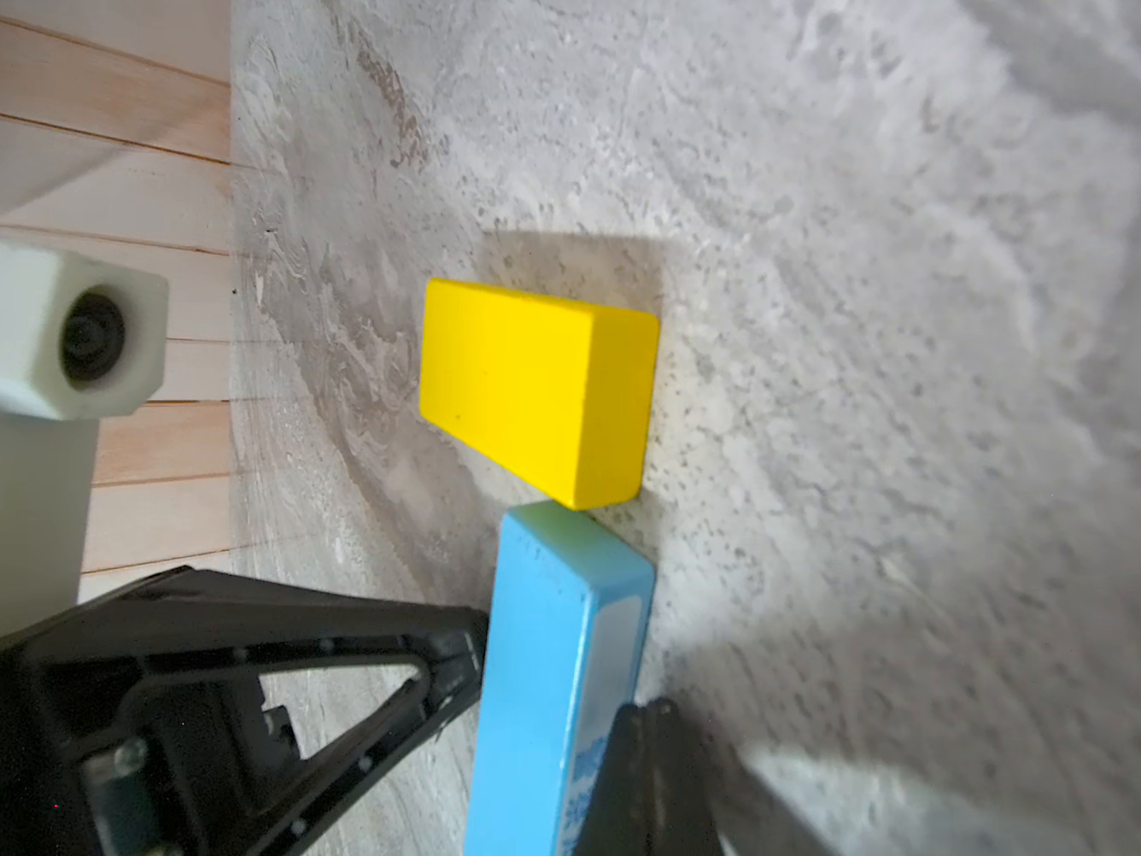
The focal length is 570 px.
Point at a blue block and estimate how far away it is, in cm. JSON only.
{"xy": [572, 581], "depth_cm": 8.7}
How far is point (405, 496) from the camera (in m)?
0.18
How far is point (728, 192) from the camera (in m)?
0.08
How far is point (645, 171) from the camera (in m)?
0.10
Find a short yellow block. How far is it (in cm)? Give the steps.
Position in the image: (538, 367)
Edge pixels: (521, 478), (547, 297)
Apparent size = √((547 - 521)² + (478 - 297)²) = 183 px
Physical size ≈ 2.9 cm
Distance = focal length · physical size / apparent size = 570 · 2.9 / 183 = 9.0 cm
